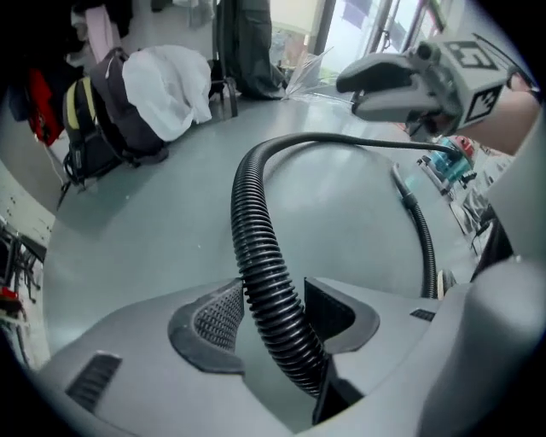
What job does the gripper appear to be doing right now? Handling a ribbed black hose
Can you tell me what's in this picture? A gripper with dark padded jaws is around a ribbed black hose above a smooth grey floor, with a second gripper at the upper right and a backpack and white cloth in the background.
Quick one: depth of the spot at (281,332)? 3.1 inches
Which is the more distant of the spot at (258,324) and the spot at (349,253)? the spot at (349,253)
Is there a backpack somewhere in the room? Yes
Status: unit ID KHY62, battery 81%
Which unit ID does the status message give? KHY62
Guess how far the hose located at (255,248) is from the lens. 4.3 inches
